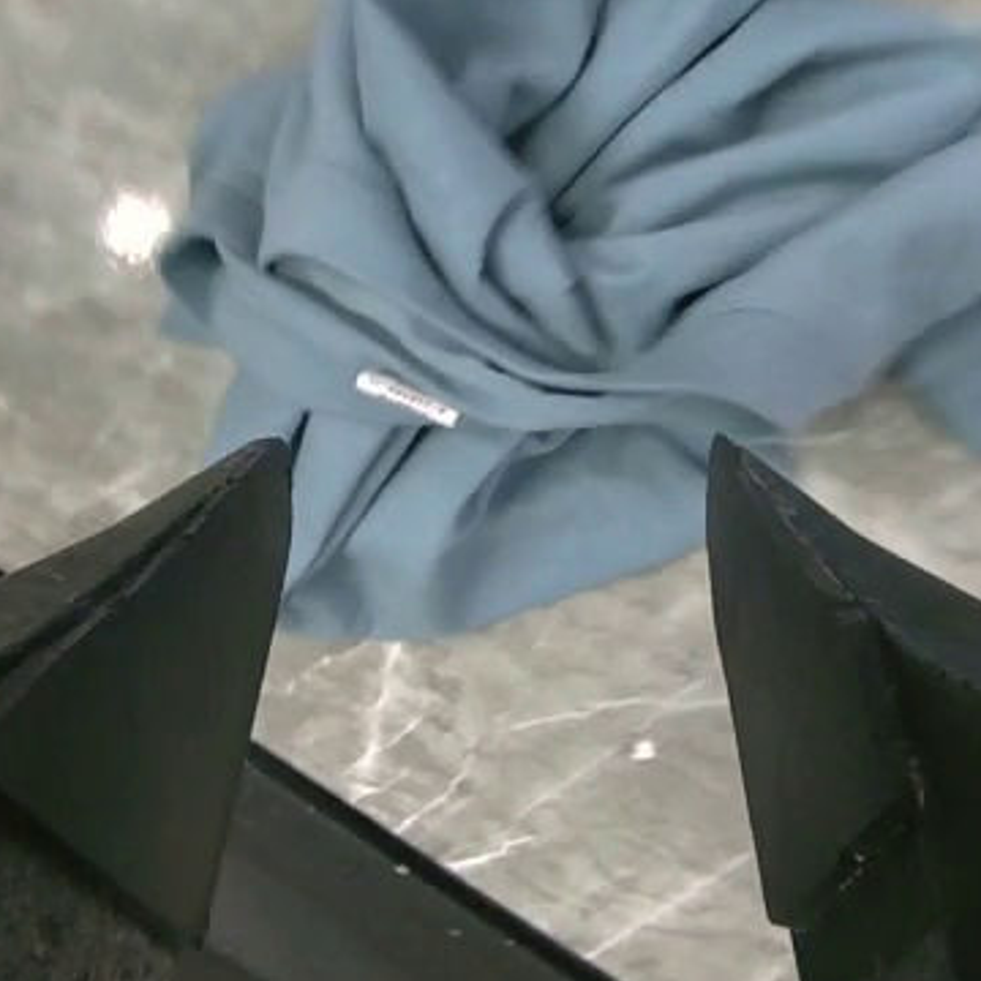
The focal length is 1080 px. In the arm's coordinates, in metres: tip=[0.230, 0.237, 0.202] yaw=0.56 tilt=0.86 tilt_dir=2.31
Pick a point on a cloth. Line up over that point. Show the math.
Cloth: at (609, 189)
Where the gripper would land: (589, 407)
Error right in the image ≈ -0.001 m
Error up in the image ≈ 0.050 m
Image right, in the arm's axes = (cos(yaw), sin(yaw)) = (cos(0.56), sin(0.56)) = (0.847, 0.531)
Image up, in the arm's axes = (-sin(yaw), cos(yaw)) = (-0.531, 0.847)
Move = error right × image right + error up × image up = -0.001 × (0.847, 0.531) + 0.050 × (-0.531, 0.847) = (-0.027, 0.042) m
Goal = tip + move = (0.230, 0.237) + (-0.027, 0.042) = (0.203, 0.279) m
Distance to move = √((-0.027)² + 0.042²) = 0.050 m
Lined up already (within 0.02 m)? 0.050 ≥ 0.02, so no
